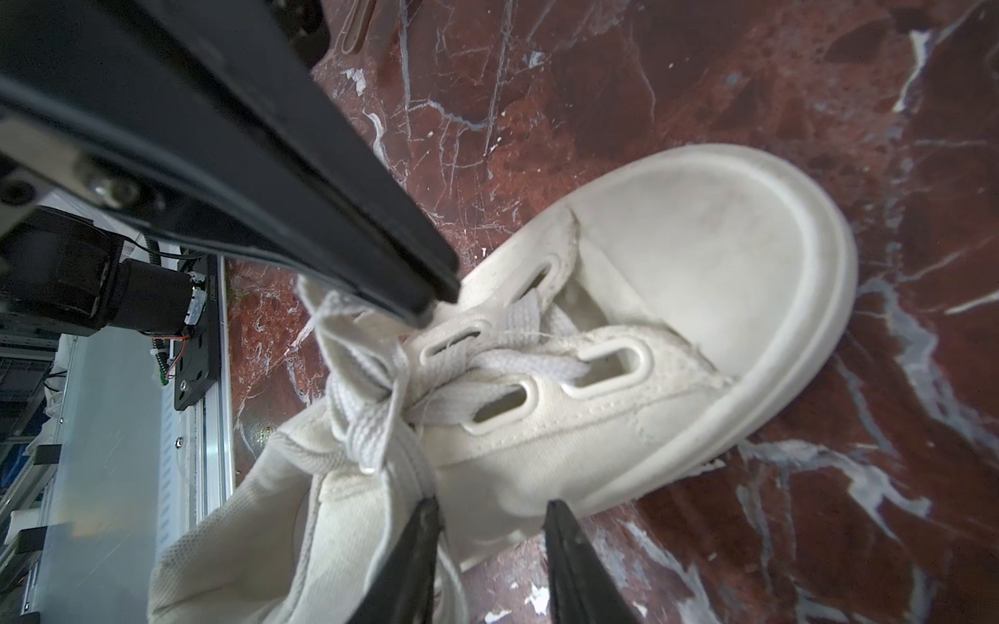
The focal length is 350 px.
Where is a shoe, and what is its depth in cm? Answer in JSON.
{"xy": [640, 328], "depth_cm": 9.0}
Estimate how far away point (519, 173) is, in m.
0.191
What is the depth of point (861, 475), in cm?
10.1
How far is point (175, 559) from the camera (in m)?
0.124
